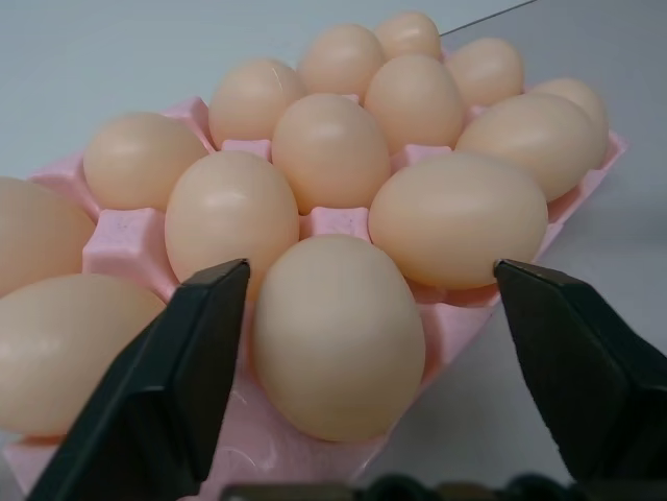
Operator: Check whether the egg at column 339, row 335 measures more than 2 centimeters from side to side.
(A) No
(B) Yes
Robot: (B) Yes
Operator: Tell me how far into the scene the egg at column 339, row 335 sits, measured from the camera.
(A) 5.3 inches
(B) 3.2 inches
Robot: (B) 3.2 inches
